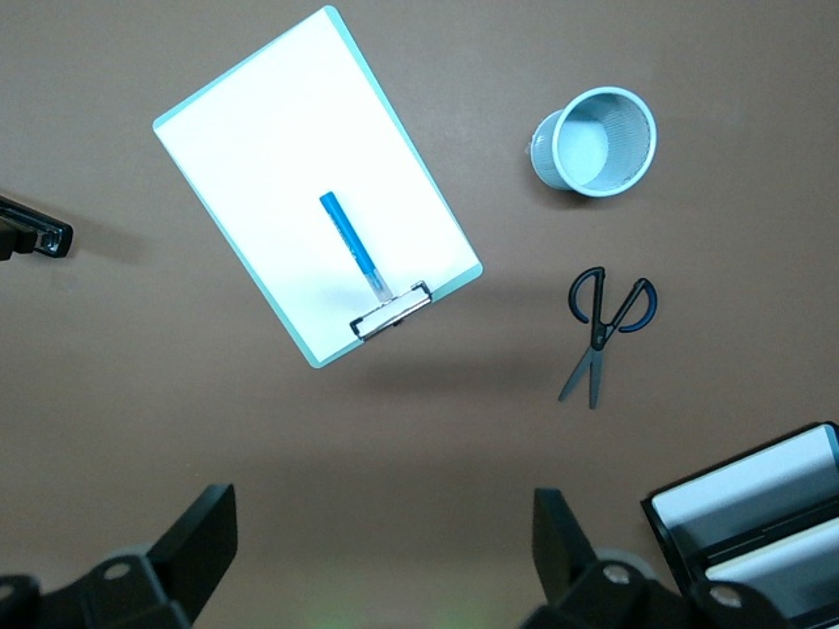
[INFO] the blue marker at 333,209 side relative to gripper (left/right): left
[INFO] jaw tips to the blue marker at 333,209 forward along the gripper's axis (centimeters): 38
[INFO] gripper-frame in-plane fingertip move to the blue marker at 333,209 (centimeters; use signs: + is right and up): [-8, 13]
